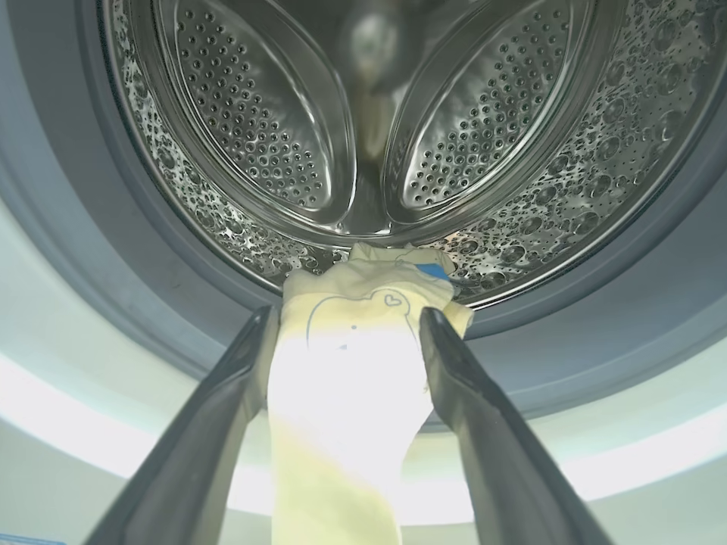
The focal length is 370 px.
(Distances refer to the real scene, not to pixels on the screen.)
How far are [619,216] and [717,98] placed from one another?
7.6 centimetres

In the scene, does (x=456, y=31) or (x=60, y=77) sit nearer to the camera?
(x=60, y=77)

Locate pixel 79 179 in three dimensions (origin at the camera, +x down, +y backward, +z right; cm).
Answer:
(-3.5, -13.1, -10.6)

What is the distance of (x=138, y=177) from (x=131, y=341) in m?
0.08

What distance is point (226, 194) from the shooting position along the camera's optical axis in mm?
460

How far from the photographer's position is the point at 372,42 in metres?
0.40

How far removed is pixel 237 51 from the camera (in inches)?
15.95

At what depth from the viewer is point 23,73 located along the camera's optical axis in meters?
0.10

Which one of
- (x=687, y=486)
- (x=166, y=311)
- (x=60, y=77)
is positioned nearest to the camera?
(x=60, y=77)

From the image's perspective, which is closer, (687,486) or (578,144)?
(687,486)

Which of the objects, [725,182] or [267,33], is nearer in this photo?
[725,182]

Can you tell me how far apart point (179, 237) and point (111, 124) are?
0.06 meters

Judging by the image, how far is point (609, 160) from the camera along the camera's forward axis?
38.0 centimetres

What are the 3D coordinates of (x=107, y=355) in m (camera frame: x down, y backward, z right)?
(0.040, -0.175, -0.124)

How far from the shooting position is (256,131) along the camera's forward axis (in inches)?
18.04

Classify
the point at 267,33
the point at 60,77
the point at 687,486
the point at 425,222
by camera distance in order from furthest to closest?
the point at 425,222 > the point at 267,33 > the point at 687,486 > the point at 60,77

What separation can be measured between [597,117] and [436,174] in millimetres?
189

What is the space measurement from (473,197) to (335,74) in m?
0.24

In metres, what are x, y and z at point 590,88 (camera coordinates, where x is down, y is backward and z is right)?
(-0.209, -0.417, 0.257)

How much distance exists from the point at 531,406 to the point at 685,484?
131 millimetres

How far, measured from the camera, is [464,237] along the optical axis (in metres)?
0.49

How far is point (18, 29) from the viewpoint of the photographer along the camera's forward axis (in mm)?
100

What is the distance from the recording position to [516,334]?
229mm
